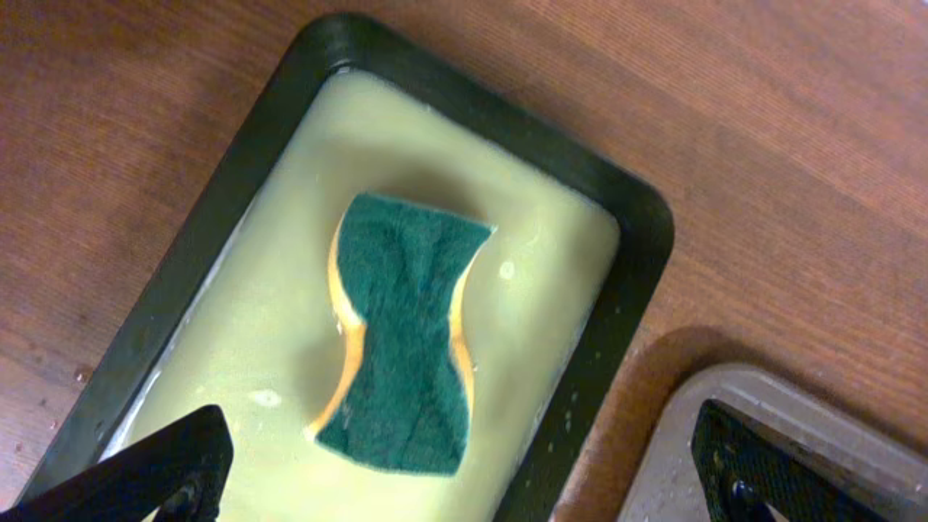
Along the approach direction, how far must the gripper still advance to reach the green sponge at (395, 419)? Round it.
8 cm
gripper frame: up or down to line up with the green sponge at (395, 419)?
down
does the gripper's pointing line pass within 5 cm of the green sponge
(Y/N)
N
